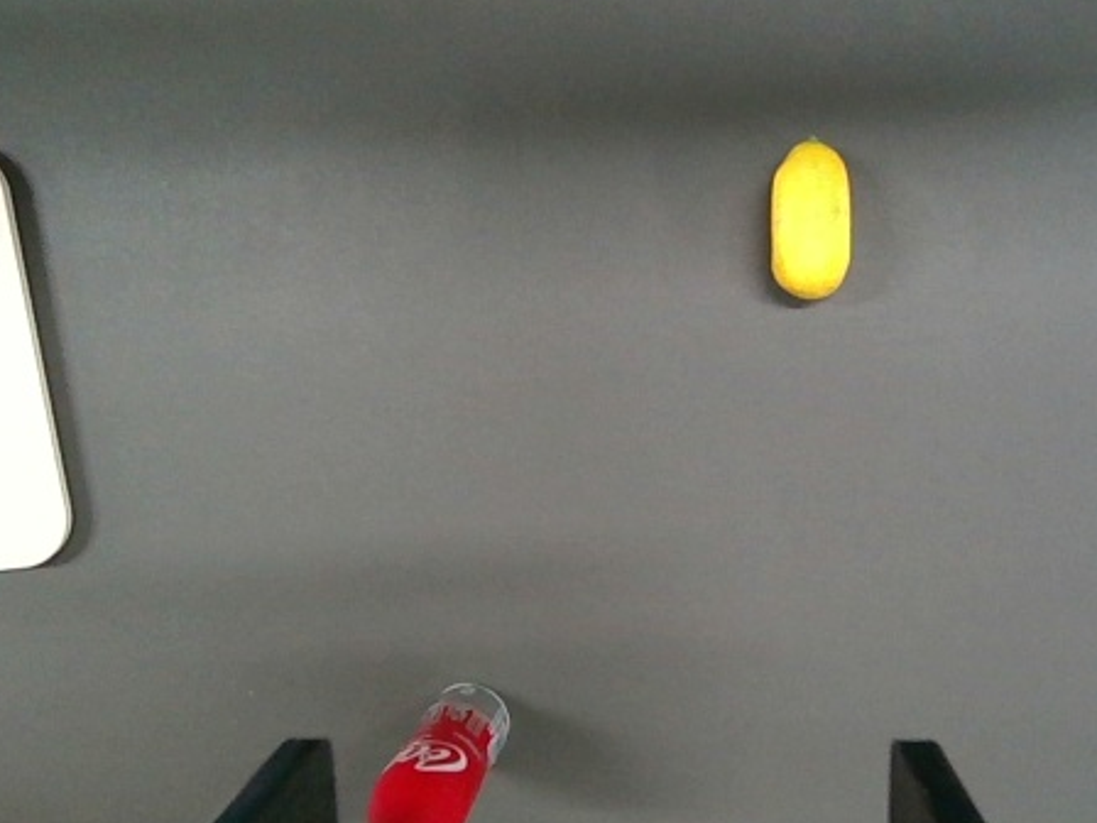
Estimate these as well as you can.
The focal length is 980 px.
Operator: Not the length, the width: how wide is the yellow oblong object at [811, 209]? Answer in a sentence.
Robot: The real width of the yellow oblong object at [811, 209] is roughly 41 mm.
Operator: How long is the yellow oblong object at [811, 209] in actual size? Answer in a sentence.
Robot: The longest side of the yellow oblong object at [811, 209] is approximately 86 mm.
